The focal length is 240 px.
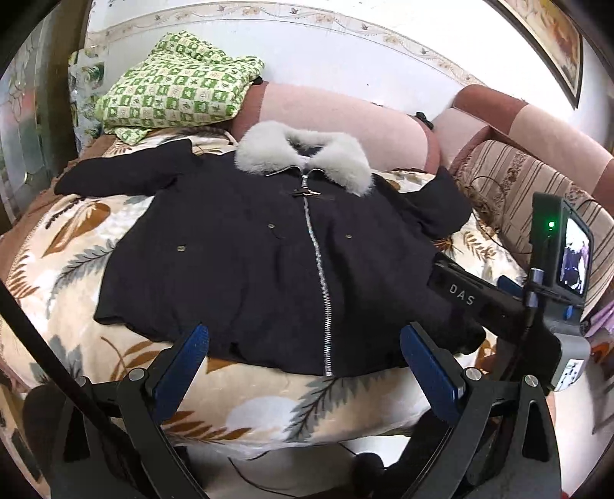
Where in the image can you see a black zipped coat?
(250, 246)

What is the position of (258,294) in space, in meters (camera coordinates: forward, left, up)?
(0.245, 0.050, -0.041)

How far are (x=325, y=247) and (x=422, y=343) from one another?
0.277 m

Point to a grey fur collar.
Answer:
(307, 154)

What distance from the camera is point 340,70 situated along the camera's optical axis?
2.465 feet

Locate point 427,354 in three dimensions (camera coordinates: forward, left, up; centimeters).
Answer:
(8.2, -5.0, -4.0)

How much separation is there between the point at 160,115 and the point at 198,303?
0.632 meters

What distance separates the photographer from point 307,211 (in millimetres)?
432

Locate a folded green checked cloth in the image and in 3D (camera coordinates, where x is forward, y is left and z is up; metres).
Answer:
(173, 88), at (0.463, 0.375, 0.474)

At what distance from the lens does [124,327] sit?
19.9 cm

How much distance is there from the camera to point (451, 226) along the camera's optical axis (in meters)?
0.469

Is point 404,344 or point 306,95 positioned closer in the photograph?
point 404,344

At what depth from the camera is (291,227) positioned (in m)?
0.372

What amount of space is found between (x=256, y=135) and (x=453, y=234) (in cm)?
55.3

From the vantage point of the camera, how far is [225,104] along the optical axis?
0.515 metres

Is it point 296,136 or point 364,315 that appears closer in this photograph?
point 364,315

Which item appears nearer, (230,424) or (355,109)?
(230,424)

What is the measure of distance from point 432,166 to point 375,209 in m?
0.537

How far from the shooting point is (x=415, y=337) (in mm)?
94

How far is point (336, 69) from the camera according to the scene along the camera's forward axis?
0.748 metres

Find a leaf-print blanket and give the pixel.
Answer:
[77, 238]
